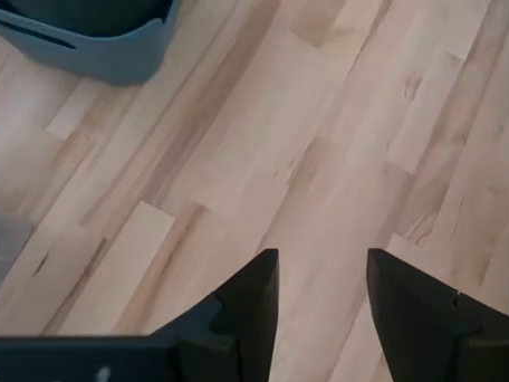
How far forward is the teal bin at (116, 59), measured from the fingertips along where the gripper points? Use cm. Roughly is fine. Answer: 25
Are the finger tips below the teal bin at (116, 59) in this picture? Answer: yes
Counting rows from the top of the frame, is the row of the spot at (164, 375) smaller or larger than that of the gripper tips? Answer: larger
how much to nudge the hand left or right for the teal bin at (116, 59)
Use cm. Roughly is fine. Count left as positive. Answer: 17
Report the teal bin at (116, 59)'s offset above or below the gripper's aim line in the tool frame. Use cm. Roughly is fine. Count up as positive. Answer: 7
